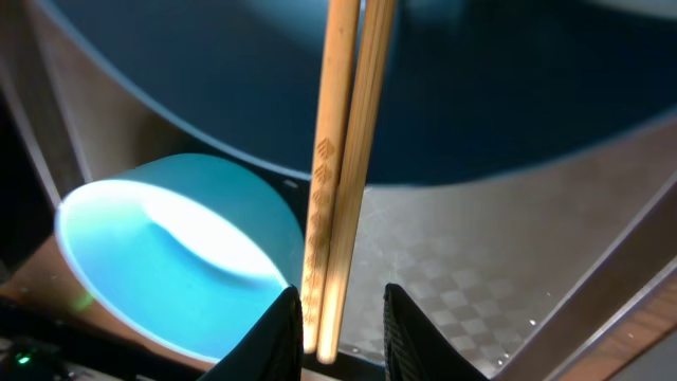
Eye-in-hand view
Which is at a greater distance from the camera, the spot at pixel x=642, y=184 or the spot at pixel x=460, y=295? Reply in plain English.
It's the spot at pixel x=460, y=295.
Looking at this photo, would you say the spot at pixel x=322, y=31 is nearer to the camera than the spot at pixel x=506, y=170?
No
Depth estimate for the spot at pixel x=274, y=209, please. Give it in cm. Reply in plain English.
Around 15.4 cm.
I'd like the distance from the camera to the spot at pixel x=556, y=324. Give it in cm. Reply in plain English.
Looks like 17.4 cm.
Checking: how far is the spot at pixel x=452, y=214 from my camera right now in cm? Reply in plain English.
The spot at pixel x=452, y=214 sits about 15.6 cm away.
